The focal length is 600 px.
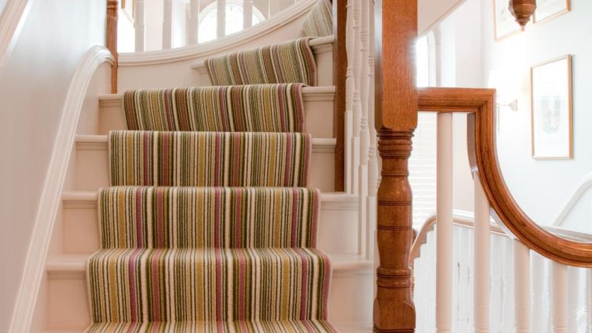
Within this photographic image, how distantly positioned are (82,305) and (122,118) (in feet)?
3.10

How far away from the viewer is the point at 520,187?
5.34 m

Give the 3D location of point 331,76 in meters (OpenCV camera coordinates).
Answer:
(0.15, -0.37, 2.45)

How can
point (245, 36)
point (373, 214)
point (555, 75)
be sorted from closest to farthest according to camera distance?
point (373, 214), point (245, 36), point (555, 75)

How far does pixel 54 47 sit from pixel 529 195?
4.41 metres

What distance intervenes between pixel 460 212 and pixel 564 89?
9.34 ft

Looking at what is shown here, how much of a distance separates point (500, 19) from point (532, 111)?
1157mm

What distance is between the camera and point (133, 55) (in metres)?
2.92

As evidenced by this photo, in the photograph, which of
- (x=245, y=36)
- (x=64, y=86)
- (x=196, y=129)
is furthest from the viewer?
(x=245, y=36)

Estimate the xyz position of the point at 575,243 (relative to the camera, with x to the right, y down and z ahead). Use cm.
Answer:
(64, 17, 135)

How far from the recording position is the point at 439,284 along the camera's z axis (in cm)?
134

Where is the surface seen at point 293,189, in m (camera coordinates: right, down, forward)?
(-0.01, 0.07, 1.81)

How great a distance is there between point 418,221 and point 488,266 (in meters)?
4.66

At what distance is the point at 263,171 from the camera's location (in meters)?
1.97

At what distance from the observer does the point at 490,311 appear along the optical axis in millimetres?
1882

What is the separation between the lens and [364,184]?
5.67ft

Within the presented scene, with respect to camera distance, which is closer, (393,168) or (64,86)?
(393,168)

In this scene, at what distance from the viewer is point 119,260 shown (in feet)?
5.15

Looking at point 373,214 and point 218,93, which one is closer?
point 373,214

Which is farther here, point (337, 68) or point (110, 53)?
point (110, 53)

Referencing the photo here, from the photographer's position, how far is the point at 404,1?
1357 millimetres

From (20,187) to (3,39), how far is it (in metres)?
0.36

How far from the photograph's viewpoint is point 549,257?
134 centimetres
